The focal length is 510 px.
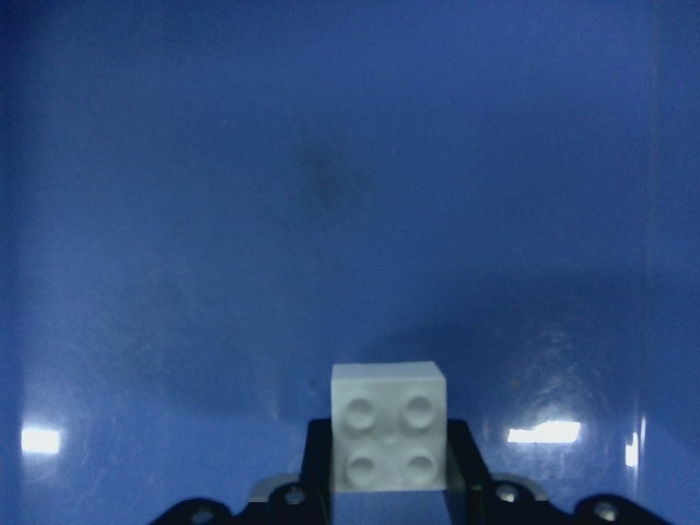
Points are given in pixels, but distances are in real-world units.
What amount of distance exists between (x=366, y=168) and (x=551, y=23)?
76 millimetres

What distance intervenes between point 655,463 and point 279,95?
0.571 feet

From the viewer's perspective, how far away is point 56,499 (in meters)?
0.172

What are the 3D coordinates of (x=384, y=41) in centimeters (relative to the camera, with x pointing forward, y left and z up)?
(16.4, -1.0, 7.2)

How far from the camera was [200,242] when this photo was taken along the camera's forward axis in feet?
0.550

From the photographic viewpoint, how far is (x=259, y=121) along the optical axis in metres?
0.166

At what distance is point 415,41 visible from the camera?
0.537ft

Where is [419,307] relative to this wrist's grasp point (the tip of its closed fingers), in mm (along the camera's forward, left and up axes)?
(7, -10, 43)

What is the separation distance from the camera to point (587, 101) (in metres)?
0.164

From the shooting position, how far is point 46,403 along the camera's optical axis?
170 mm

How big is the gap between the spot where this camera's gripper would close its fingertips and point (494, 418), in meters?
0.036

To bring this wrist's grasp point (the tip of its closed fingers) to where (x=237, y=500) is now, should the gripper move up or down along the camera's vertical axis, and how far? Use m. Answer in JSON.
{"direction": "down", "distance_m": 0.022}

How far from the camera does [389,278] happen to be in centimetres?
16.7

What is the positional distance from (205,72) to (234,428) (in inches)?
4.65

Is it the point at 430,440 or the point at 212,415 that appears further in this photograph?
the point at 212,415

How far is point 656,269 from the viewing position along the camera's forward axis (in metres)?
0.166

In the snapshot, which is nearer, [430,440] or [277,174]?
[430,440]

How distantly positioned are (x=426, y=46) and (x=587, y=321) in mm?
104

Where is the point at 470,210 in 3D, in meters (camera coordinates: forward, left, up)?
(0.166, -0.038, 0.017)

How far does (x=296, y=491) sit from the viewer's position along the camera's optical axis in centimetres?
11.3

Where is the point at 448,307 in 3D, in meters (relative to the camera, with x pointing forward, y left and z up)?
(0.167, -0.031, -0.015)

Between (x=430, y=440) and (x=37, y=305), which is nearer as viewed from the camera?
(x=430, y=440)

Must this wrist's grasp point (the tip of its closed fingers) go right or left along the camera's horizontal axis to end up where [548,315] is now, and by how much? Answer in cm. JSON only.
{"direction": "right", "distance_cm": 5.2}

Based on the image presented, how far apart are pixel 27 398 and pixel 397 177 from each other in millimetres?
145

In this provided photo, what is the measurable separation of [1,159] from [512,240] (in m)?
0.170
